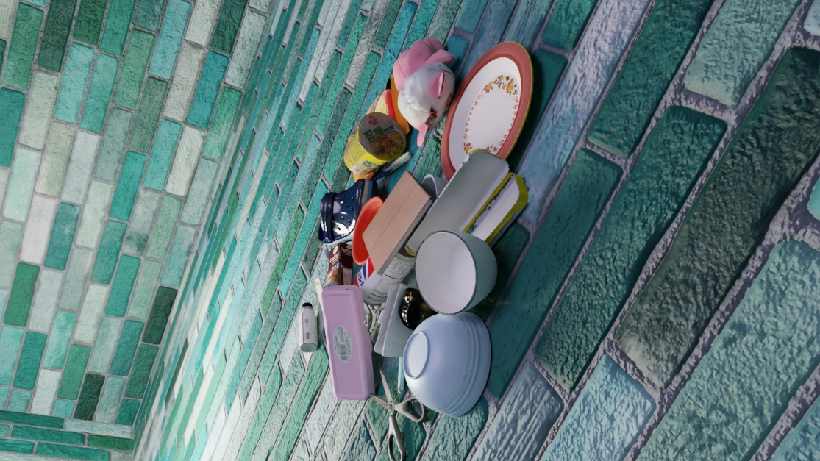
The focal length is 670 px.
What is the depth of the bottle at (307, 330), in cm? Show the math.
Opposite edges: (308, 302), (308, 352)
Physical span: about 11.0 cm
Span in the image = 352 - 302 = 50 px
Distance from the camera = focal length * physical span / span in the image = 670 * 11.0 / 50 = 147.4 cm
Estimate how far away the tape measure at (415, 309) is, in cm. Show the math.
Opposite edges: (405, 289), (428, 317)
Physical span: about 5.5 cm
Span in the image = sqrt((428 - 405)^2 + (317 - 289)^2) = 36 px
Distance from the camera = focal length * physical span / span in the image = 670 * 5.5 / 36 = 102.4 cm
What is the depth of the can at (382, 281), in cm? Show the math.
Opposite edges: (413, 254), (367, 304)
Physical span: about 11.7 cm
Span in the image = sqrt((413 - 367)^2 + (304 - 254)^2) = 68 px
Distance from the camera = focal length * physical span / span in the image = 670 * 11.7 / 68 = 115.3 cm
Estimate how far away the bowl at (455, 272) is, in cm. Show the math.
Opposite edges: (453, 231), (453, 314)
Physical span: about 11.3 cm
Span in the image = 314 - 231 = 83 px
Distance from the camera = focal length * physical span / span in the image = 670 * 11.3 / 83 = 91.2 cm
